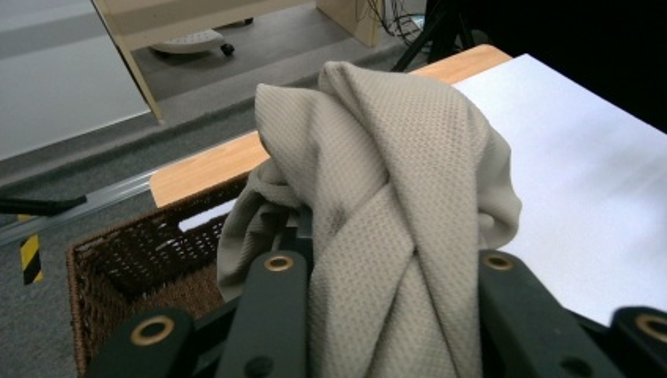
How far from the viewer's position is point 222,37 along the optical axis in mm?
1734

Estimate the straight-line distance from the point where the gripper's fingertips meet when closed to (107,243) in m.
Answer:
0.324

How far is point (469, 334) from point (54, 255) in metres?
1.413

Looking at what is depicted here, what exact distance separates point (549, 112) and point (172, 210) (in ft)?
2.149

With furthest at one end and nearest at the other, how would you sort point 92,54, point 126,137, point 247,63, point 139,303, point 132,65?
point 247,63
point 126,137
point 132,65
point 92,54
point 139,303

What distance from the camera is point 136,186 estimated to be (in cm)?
126.3

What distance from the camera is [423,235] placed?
0.071m

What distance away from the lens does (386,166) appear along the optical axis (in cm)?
7.9

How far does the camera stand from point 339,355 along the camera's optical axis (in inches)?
2.62

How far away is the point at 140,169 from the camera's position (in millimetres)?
1322

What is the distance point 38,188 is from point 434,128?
64.06 inches

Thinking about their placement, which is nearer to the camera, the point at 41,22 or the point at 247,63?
the point at 41,22

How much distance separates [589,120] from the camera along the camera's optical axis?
24.41 inches

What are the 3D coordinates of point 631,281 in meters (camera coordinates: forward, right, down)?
(0.431, 0.379, 0.117)

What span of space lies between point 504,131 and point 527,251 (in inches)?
9.34

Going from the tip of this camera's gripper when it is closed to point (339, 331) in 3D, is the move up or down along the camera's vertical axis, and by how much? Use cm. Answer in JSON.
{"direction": "down", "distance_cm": 2.1}

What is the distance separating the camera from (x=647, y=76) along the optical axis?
1081mm

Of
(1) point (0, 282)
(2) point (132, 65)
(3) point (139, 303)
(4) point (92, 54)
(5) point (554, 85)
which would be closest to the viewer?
(3) point (139, 303)

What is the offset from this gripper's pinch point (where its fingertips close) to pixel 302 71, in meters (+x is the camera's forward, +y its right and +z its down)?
(1.608, -0.167, -0.601)

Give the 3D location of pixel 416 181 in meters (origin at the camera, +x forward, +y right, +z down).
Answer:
(0.074, 0.018, -0.002)

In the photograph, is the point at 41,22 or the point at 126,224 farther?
the point at 41,22

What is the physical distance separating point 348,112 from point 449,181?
3.2cm

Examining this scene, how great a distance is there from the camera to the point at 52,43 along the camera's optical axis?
3.619 ft

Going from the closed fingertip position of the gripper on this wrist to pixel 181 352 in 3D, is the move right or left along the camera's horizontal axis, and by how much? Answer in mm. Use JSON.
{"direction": "left", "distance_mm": 35}

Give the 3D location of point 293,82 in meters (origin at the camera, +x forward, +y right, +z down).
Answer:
(1.665, -0.198, -0.520)

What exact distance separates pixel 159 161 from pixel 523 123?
1270 millimetres

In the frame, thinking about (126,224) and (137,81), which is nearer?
(126,224)
